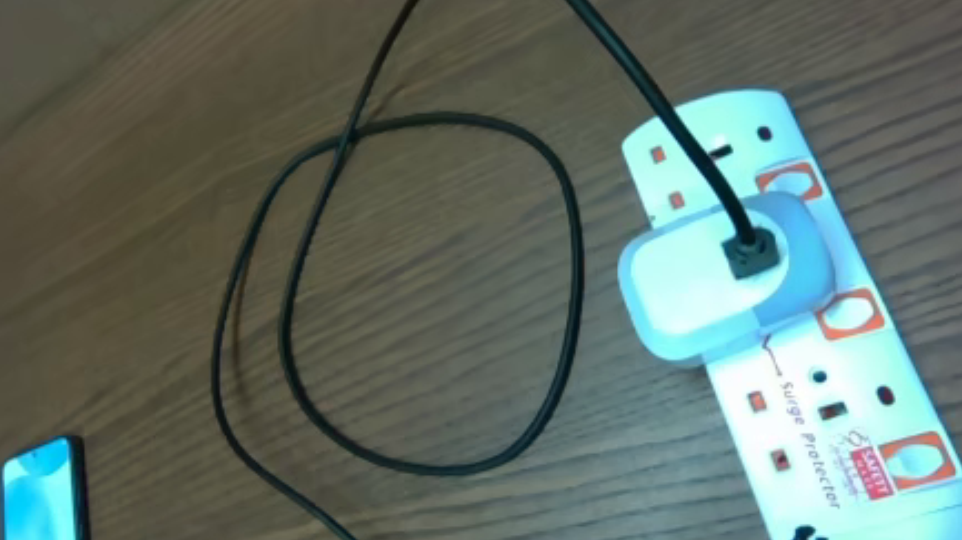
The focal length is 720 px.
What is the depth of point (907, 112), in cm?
28.2
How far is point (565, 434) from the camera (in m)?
0.325
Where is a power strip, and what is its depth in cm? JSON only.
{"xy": [847, 452], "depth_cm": 24.7}
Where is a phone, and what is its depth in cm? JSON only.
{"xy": [43, 474], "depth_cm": 47.5}
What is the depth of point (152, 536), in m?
0.435
